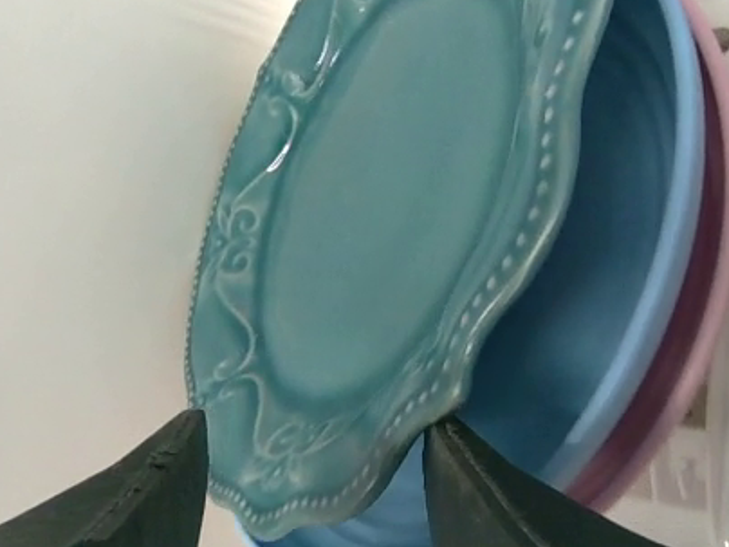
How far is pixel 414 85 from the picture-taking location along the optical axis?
0.21 metres

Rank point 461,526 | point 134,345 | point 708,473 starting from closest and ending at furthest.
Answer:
point 461,526 < point 708,473 < point 134,345

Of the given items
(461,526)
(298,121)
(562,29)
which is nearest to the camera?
(461,526)

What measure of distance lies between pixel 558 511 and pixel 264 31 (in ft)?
0.93

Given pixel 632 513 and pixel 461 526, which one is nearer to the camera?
pixel 461 526

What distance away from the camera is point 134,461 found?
107 millimetres

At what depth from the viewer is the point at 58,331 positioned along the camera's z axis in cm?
25.9

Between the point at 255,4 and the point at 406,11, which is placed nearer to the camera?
the point at 406,11

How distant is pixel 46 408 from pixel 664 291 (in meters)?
0.22

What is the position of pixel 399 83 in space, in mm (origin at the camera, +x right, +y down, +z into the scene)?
(10, -55, 214)

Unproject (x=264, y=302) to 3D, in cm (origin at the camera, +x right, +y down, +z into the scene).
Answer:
(-3.5, 1.0, 24.4)

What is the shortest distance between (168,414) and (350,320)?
0.411ft

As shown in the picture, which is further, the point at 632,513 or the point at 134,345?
the point at 134,345

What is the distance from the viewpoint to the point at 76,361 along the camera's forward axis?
26.4cm

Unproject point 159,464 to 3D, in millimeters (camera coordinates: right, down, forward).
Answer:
(-31, 29, 105)

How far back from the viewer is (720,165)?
15.2 centimetres

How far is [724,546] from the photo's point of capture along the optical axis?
0.20 metres

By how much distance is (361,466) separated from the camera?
0.488 ft

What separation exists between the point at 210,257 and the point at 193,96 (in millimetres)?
73

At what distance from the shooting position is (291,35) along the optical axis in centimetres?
26.3

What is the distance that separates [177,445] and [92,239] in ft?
0.58

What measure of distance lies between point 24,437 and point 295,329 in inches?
4.50

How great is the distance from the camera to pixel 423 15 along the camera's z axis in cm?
20.9
